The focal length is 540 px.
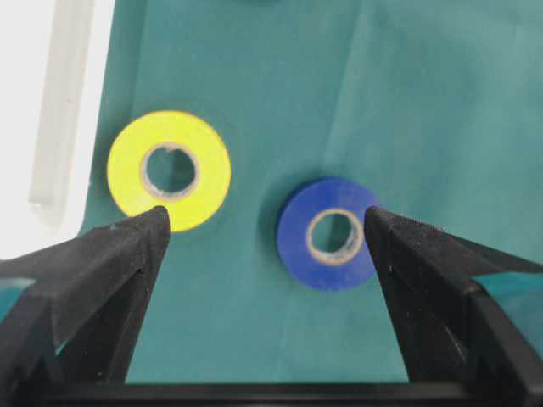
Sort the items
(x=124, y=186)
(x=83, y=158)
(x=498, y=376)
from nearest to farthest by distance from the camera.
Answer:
1. (x=498, y=376)
2. (x=83, y=158)
3. (x=124, y=186)

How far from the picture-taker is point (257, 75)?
349mm

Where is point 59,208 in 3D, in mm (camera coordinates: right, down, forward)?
(-124, 5, 327)

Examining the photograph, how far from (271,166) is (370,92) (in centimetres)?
8.3

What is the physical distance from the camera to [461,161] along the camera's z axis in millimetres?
376

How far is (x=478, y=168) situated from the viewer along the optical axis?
1.241 ft

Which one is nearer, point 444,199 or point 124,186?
point 124,186

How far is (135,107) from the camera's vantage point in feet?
1.123

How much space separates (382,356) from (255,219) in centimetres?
13.9

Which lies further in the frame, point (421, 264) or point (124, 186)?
point (124, 186)

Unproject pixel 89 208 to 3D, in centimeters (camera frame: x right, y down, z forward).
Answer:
(-11.2, 0.6, 34.8)

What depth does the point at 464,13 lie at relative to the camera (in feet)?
1.182

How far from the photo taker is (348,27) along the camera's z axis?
1.154 ft

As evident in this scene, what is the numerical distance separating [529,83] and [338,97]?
137 millimetres

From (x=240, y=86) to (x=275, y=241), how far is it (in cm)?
10.5

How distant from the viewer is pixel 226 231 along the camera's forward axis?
0.362 m

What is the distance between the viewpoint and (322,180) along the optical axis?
353 millimetres

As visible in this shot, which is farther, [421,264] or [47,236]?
[47,236]

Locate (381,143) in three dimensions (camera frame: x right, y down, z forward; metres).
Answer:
(0.080, -0.038, 0.366)

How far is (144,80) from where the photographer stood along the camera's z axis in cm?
34.1

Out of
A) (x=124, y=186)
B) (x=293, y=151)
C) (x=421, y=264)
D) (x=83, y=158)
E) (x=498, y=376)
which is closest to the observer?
(x=498, y=376)

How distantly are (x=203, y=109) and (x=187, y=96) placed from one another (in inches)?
0.51

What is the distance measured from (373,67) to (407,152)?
0.062 meters
